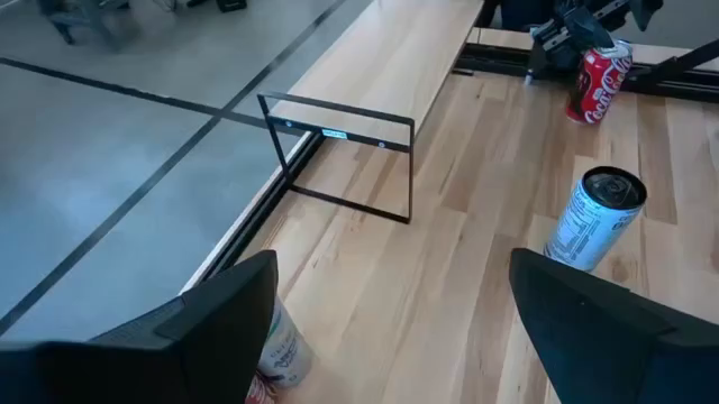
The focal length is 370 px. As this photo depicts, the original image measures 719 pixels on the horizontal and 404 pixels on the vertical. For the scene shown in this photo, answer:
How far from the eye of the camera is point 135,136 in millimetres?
2108

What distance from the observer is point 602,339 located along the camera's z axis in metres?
0.070

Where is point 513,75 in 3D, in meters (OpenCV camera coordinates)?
(0.306, -0.261, 0.729)

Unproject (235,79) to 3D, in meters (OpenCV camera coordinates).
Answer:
(-0.851, -0.846, 2.427)

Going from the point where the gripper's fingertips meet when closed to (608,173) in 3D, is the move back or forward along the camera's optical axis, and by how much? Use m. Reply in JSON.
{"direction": "forward", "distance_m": 0.233}

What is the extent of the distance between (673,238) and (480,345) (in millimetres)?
304

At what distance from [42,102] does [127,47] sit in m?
0.758

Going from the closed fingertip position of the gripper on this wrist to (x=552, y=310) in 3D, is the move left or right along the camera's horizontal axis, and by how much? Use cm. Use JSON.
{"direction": "right", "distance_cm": 3.5}

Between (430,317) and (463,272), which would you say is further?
(463,272)

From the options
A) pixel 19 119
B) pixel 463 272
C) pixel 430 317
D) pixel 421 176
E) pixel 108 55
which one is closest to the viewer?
pixel 430 317

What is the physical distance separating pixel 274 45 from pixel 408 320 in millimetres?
2707

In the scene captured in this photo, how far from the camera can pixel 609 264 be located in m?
0.455

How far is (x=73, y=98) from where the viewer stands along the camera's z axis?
243.0 cm

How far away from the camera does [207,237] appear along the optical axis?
1594mm

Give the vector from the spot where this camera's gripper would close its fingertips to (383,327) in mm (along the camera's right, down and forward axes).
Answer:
(15, 125, 321)

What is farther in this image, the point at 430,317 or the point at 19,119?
the point at 19,119

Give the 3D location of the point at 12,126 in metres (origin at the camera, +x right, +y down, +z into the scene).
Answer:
(-2.203, -0.499, 2.271)

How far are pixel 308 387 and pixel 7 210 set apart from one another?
2221mm

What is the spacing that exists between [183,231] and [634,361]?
1.780 meters

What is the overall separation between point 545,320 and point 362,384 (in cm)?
34.9

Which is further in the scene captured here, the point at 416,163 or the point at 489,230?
the point at 416,163

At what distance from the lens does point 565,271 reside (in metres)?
0.087

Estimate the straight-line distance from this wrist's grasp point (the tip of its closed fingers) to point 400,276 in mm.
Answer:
370

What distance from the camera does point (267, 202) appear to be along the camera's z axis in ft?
1.810

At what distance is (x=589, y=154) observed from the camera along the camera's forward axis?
577 mm

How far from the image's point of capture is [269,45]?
8.830 feet

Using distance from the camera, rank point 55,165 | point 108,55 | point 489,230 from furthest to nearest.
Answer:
point 108,55 > point 55,165 > point 489,230
